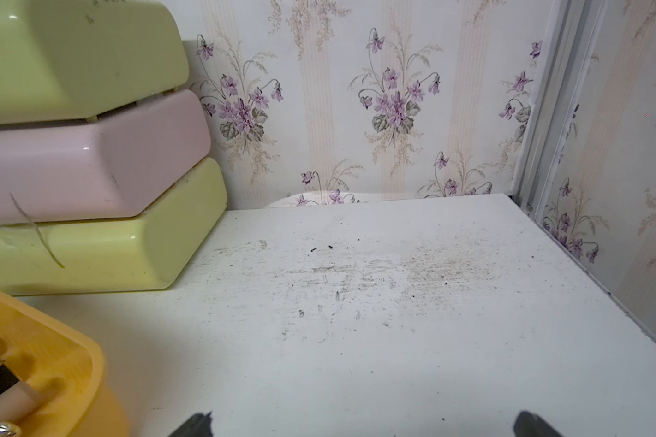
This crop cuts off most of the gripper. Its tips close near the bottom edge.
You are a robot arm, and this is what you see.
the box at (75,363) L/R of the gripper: left
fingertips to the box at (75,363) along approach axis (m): 0.092
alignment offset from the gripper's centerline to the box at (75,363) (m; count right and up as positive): (-0.192, -0.067)
